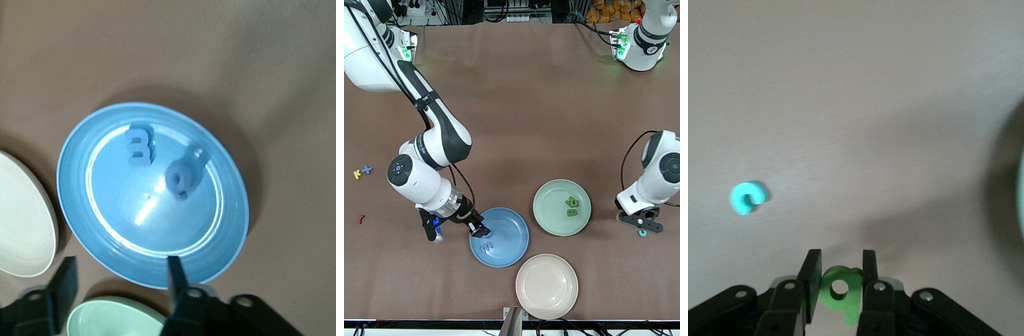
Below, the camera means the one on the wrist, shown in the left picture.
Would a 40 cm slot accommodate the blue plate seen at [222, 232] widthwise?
yes
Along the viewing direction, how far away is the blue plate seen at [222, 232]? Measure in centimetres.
25.4
